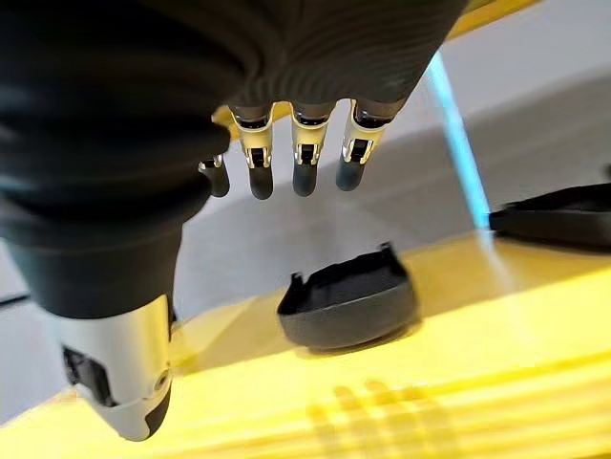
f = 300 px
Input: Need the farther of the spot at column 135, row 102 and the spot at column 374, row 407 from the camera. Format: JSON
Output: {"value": "spot at column 374, row 407"}
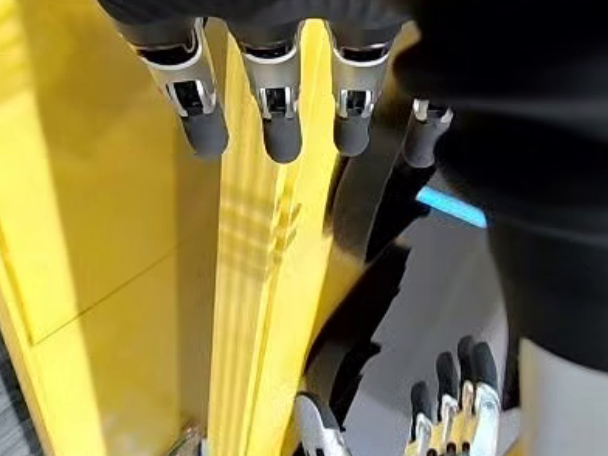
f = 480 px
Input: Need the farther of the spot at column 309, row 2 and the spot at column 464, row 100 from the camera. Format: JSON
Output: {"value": "spot at column 309, row 2"}
